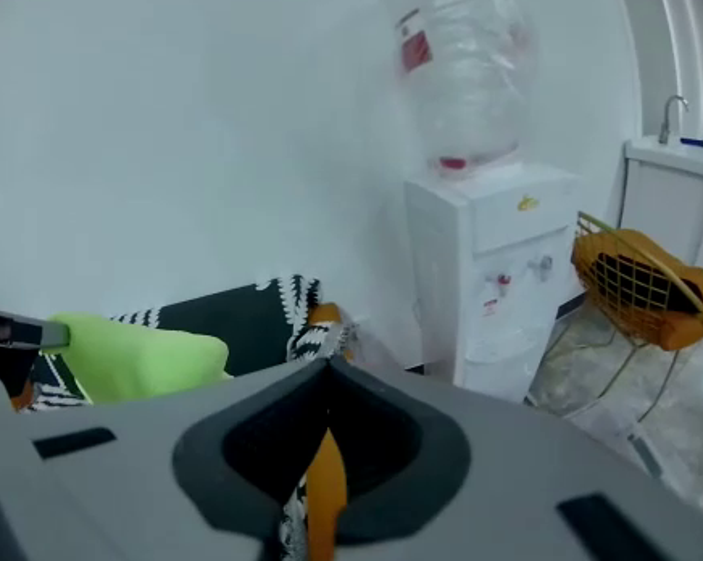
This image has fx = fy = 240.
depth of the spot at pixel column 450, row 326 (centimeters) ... 54.4
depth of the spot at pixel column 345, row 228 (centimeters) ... 63.0
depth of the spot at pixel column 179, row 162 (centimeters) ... 46.7
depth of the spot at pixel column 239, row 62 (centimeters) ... 37.5
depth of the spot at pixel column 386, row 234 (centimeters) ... 65.8
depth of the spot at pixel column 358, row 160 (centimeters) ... 54.3
